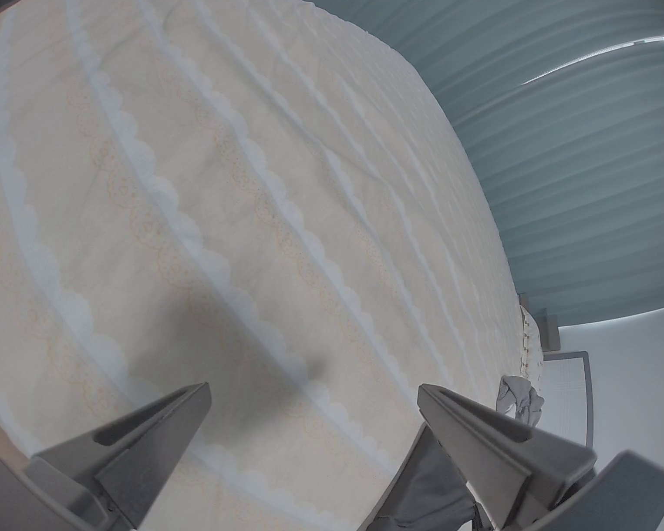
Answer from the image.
The distance from the camera to pixel x=460, y=229 comes out to 48.6 cm.
Of pixel x=131, y=245 and pixel x=469, y=221, the camera is farther from pixel x=469, y=221.
In this photo, of pixel x=395, y=105 and pixel x=316, y=293, the one closer to the camera is pixel x=316, y=293.
